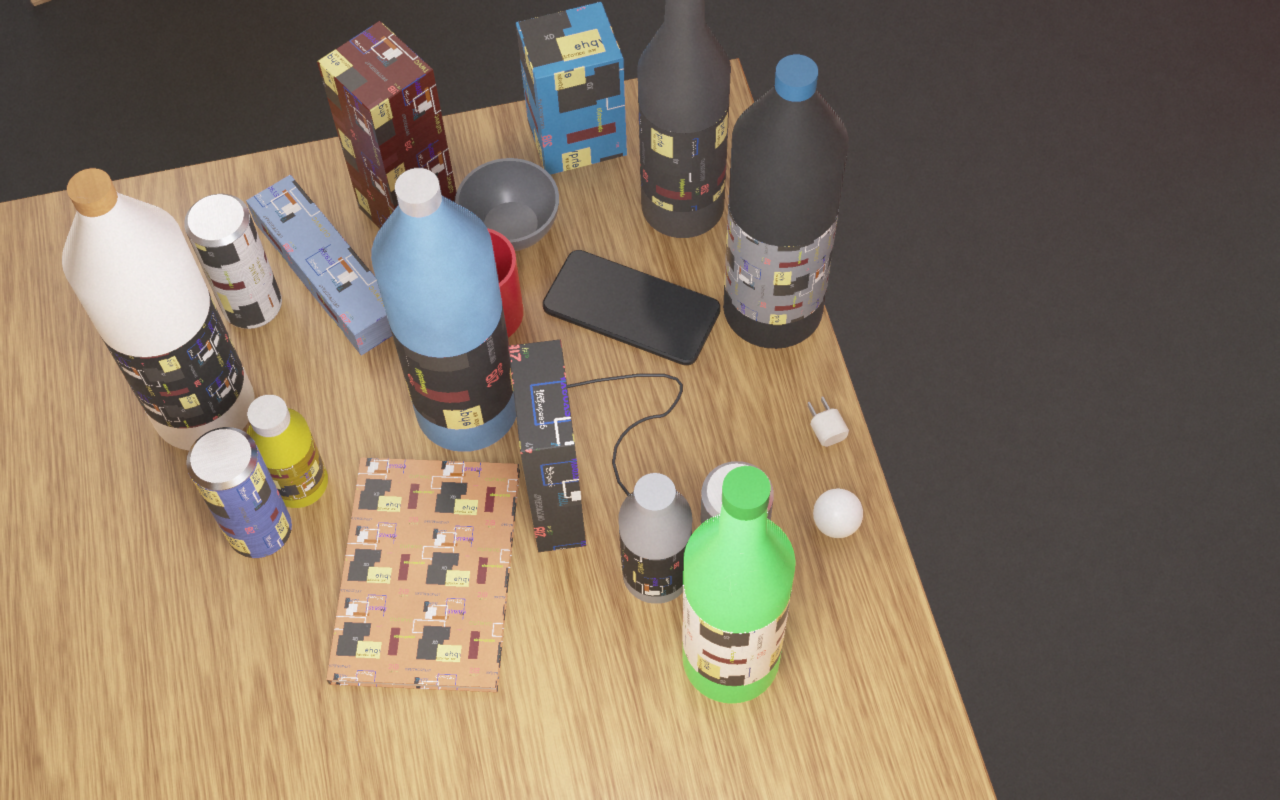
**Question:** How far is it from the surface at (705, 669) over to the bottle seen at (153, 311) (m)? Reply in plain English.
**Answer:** Around 0.48 meters, point to point.

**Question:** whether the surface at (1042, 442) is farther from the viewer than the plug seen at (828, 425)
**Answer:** Yes

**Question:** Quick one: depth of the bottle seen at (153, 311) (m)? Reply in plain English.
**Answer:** It's roughly 1.19 meters from the lens.

